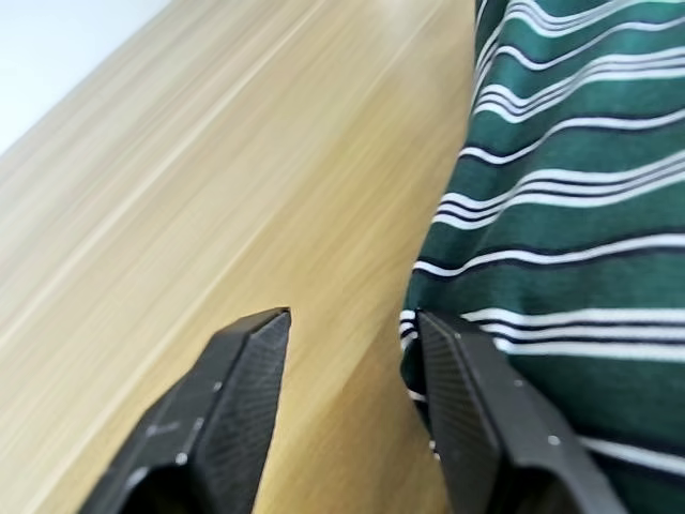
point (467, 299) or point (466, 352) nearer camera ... point (466, 352)
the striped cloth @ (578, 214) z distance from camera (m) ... 0.080
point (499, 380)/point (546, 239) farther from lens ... point (546, 239)
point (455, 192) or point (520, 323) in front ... point (520, 323)
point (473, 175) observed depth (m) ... 0.109
